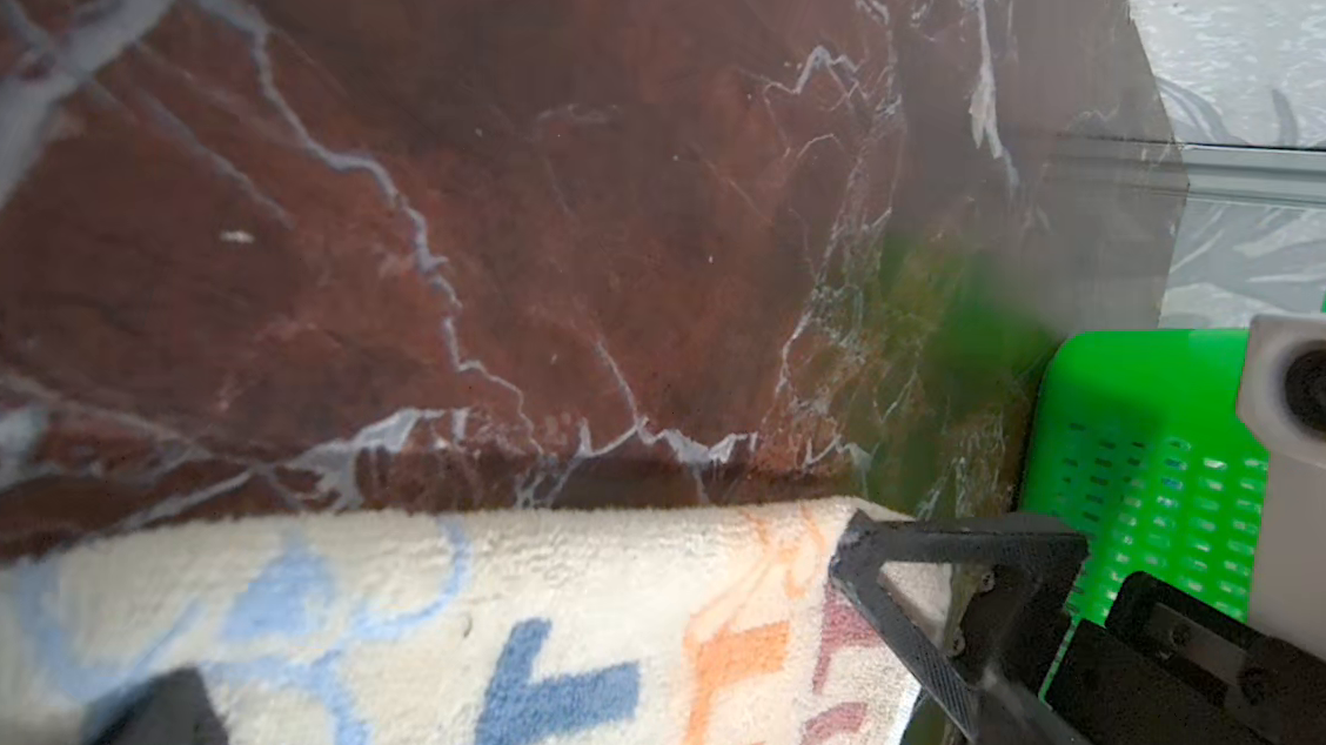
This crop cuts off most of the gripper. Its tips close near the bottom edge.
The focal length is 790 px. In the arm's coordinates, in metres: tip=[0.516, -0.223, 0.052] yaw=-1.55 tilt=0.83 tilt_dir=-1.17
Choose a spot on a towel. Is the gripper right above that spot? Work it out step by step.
Towel: pixel (558, 719)
Spot straight below the gripper: (421, 623)
Gap right in the image ≈ 0.028 m
Gap up in the image ≈ -0.031 m
Image right, in the arm's axes = (cos(yaw), sin(yaw)) = (cos(-1.55), sin(-1.55)) = (0.021, -1.000)
Image up, in the arm's axes = (-sin(yaw), cos(yaw)) = (1.000, 0.021)
Move = gap right * image right + gap up * image up = 0.028 * (0.021, -1.000) + (-0.031) * (1.000, 0.021) = (-0.030, -0.029) m
Goal = tip + move = (0.516, -0.223) + (-0.030, -0.029) = (0.486, -0.252) m
Distance to move = sqrt((-0.030)^2 + (-0.029)^2) = 0.042 m
Lined up (within 0.02 m)? 0.042 >= 0.02, so no
